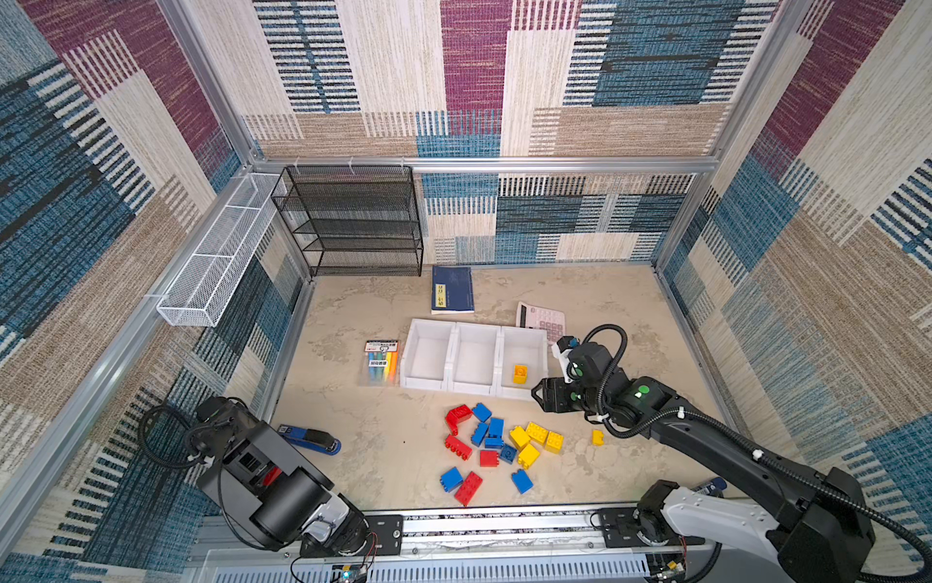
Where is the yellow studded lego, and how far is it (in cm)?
(536, 432), 86.4 cm
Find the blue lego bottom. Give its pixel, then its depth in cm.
(523, 482), 80.5 cm
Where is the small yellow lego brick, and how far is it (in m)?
(599, 437), 0.864 m
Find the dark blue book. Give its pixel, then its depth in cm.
(452, 286), 116.7 cm
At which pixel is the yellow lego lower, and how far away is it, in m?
(528, 456), 0.829 m
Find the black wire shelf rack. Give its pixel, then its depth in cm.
(346, 220), 111.3 cm
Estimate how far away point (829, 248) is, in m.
0.673
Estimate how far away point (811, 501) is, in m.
0.409
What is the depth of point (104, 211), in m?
0.573
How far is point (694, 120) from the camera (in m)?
0.898
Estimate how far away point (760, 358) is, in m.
0.844
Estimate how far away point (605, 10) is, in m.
0.719
